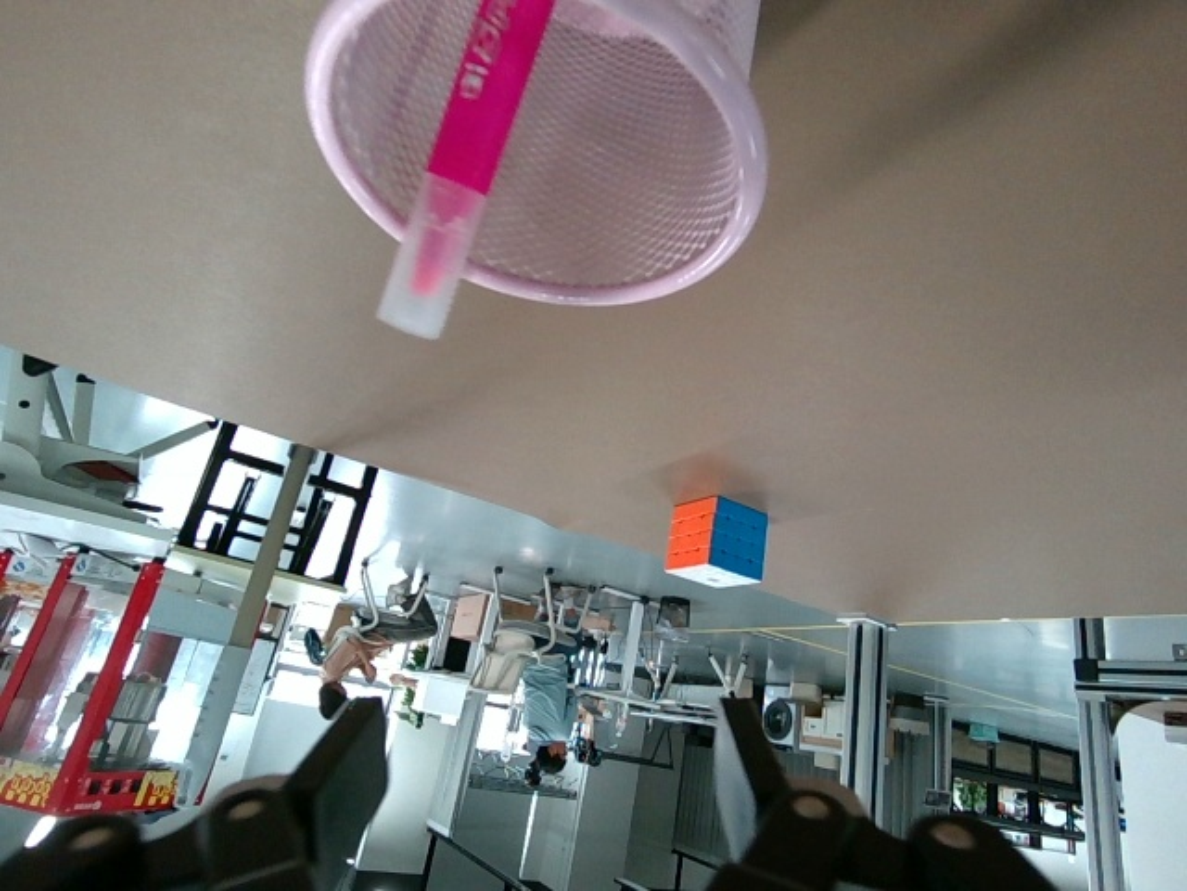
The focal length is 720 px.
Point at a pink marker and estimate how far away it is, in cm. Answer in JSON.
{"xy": [505, 41], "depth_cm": 14.0}
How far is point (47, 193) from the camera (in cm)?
33.7
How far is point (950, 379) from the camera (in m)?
0.366
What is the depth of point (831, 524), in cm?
62.2
